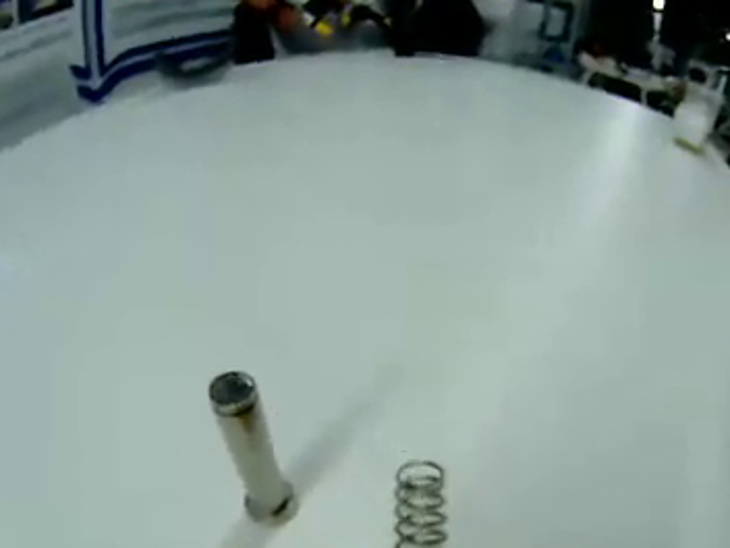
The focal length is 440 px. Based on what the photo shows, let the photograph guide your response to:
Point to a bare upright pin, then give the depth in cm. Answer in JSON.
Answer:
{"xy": [245, 447], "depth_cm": 9.7}

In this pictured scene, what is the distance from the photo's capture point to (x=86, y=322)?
197 millimetres

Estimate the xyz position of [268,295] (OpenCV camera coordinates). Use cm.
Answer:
(-4.8, 1.0, 21.4)

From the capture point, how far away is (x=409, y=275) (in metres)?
0.232

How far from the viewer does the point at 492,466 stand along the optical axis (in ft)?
0.448

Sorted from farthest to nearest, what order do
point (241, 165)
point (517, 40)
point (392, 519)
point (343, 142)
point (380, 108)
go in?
point (517, 40)
point (380, 108)
point (343, 142)
point (241, 165)
point (392, 519)

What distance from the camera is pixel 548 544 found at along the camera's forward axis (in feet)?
0.362

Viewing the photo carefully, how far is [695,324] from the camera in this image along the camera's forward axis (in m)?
0.211

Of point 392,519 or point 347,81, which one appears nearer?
point 392,519

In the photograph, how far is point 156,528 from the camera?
11.3 centimetres

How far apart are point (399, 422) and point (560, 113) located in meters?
0.730

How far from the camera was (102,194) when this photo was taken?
1.113ft

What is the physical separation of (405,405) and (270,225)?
0.528 feet

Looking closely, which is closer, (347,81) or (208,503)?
(208,503)

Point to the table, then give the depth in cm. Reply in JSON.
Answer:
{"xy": [573, 270], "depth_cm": 24.7}

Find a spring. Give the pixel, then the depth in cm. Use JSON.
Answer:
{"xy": [422, 524], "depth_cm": 11.8}

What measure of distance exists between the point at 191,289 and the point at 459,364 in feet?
0.458

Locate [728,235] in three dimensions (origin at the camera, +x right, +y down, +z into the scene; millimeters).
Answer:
(370, -62, 343)

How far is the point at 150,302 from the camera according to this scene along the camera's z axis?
0.689 ft

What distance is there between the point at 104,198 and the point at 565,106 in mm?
805
